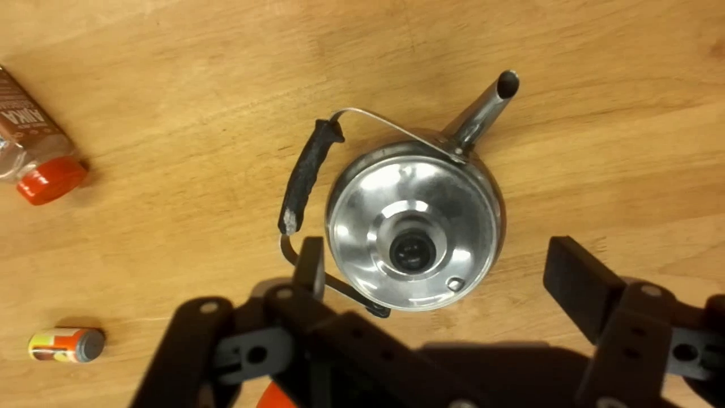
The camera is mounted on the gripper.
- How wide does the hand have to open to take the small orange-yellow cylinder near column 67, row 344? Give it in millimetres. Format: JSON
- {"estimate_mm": 31}
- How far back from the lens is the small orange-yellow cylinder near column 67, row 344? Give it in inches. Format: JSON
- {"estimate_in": 14.2}
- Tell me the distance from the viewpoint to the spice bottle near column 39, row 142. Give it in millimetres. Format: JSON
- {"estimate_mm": 305}
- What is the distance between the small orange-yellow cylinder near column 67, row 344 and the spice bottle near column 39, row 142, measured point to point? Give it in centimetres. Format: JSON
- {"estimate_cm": 17.8}
